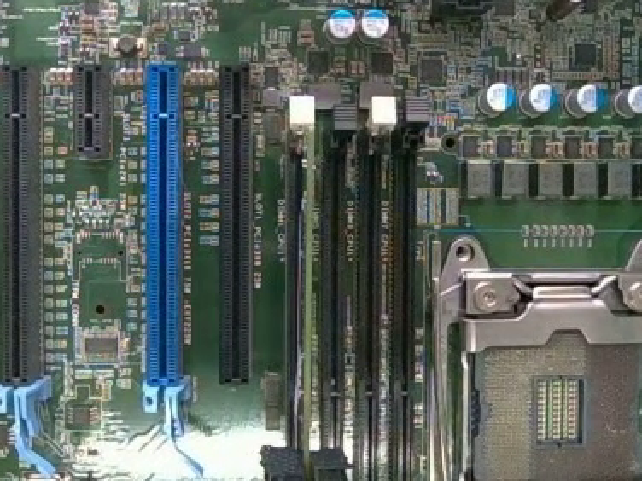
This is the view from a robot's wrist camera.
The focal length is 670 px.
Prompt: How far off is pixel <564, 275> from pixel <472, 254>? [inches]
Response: 1 inch

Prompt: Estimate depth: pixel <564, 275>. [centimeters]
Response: 21 centimeters

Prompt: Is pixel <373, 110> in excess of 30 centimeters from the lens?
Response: no

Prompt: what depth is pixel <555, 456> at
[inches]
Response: 8 inches

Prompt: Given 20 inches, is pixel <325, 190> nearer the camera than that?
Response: yes

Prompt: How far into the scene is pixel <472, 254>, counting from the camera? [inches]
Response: 8 inches

